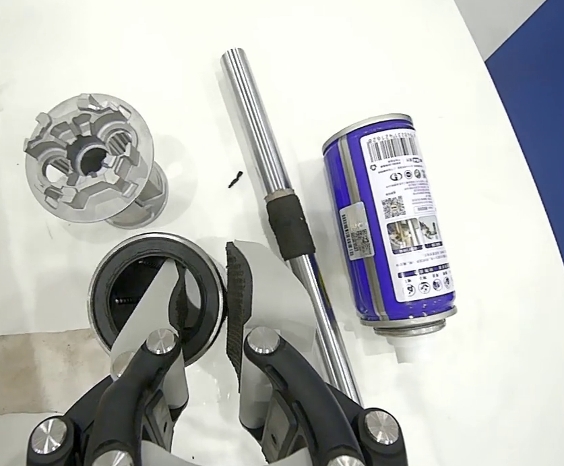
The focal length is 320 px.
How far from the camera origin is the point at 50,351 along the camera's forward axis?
0.546ft

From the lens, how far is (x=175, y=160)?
189 millimetres

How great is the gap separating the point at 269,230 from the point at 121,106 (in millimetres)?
95

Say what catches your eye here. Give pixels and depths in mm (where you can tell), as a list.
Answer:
- steel rod (260, 138): 179 mm
- blue can (391, 220): 145 mm
- white table (32, 10): 200 mm
- grey metal hub (88, 161): 140 mm
- black ring (125, 276)

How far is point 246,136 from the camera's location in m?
0.18

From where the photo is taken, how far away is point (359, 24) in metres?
0.21

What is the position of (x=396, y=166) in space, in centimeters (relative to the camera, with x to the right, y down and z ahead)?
(4.7, -2.7, 14.8)

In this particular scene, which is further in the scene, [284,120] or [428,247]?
[284,120]

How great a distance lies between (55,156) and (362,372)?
0.18 meters

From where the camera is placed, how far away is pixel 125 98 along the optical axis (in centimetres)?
19.3

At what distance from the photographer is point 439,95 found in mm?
206

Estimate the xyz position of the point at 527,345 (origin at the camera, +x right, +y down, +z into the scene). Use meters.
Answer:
(0.135, 0.064, 0.186)

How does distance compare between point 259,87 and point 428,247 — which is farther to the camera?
point 259,87

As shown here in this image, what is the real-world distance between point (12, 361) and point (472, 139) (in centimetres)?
29.8

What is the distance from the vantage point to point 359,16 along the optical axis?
21.1 cm

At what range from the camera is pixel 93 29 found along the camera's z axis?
19.9 centimetres

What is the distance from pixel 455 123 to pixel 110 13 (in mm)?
224
